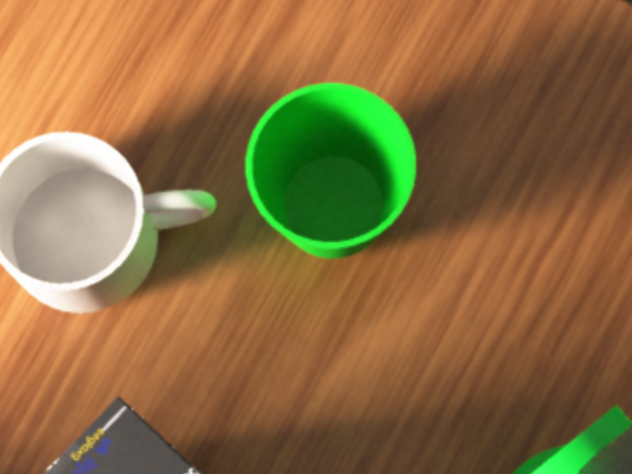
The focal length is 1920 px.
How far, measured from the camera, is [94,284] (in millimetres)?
1008

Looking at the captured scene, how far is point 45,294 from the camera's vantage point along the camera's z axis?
1.029m

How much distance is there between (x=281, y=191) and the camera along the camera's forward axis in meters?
1.071

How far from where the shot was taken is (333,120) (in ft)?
3.402

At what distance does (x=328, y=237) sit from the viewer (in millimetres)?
1077

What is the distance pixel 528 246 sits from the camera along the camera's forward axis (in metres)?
1.078

